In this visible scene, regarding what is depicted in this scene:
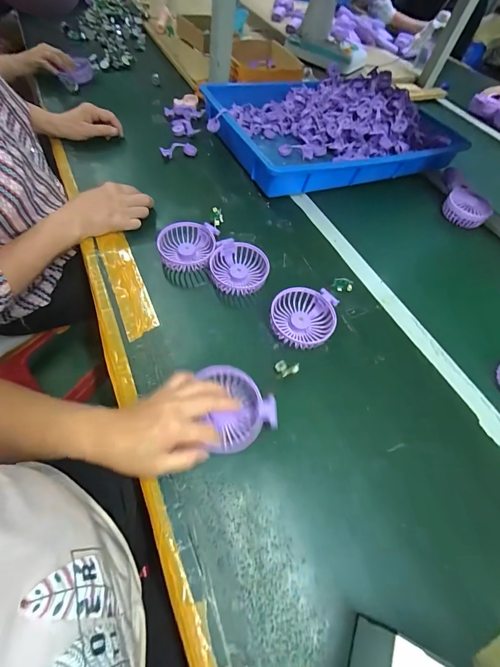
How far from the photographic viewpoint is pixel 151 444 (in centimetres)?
34.1

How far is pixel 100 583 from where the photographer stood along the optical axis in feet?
0.928

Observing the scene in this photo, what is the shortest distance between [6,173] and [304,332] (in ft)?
1.487

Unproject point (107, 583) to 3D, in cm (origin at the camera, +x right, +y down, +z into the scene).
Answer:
(-11.4, 19.3, 29.2)

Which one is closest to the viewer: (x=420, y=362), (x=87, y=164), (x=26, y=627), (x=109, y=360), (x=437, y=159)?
(x=26, y=627)

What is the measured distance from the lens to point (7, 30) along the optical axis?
854mm

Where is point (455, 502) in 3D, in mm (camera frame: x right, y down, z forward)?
(225, 178, 396)

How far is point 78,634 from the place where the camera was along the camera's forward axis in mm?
247

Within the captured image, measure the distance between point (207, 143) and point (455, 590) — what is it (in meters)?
0.801

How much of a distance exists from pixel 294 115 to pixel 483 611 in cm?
87.2

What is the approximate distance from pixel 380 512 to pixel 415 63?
138.4cm

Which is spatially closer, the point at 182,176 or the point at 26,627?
the point at 26,627

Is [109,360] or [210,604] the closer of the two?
[210,604]

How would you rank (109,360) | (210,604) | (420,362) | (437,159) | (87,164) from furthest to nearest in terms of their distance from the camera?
(437,159)
(87,164)
(420,362)
(109,360)
(210,604)

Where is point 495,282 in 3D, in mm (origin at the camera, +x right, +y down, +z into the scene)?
(552, -124, 748)

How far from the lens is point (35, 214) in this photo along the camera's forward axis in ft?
1.594

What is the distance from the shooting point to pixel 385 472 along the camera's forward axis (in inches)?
15.91

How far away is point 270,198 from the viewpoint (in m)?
0.618

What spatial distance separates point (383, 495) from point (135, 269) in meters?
0.439

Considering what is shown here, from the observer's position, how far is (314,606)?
13.43 inches

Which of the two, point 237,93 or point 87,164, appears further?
point 237,93

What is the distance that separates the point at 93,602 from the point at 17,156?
0.515m

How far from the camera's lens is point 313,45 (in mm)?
928
